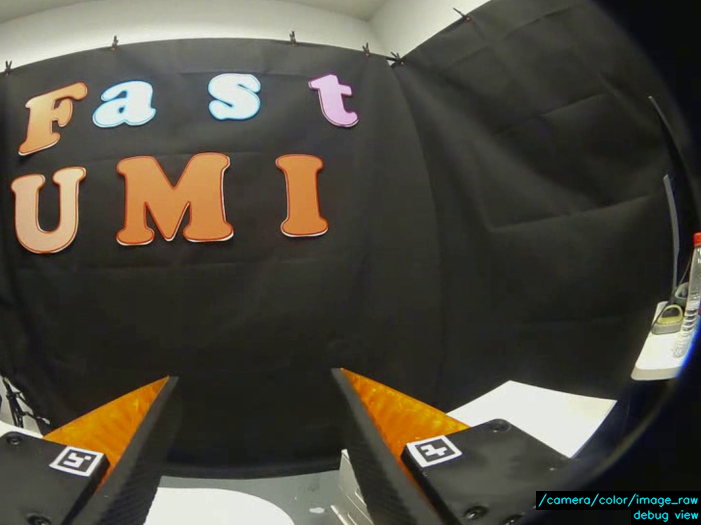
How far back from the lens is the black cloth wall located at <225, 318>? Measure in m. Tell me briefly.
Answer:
Estimated at 1.004 metres.
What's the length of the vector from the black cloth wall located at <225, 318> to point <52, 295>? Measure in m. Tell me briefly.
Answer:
Estimated: 0.673 metres.
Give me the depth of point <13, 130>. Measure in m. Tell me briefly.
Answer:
Close to 0.597 metres.
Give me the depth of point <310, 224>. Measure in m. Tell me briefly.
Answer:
Roughly 1.133 metres.
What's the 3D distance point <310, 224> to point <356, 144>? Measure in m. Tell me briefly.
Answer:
My estimate is 0.456 metres.
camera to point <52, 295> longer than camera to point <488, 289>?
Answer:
no
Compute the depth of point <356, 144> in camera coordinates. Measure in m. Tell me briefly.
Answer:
About 1.243 metres.
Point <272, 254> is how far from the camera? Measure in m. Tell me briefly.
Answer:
I'd estimate 1.076 metres.
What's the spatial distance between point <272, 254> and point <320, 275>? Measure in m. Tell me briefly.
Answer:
Somewhere around 0.196 metres.
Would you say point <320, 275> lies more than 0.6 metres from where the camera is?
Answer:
yes
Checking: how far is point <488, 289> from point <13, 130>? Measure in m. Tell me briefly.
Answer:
That's roughly 2.085 metres.
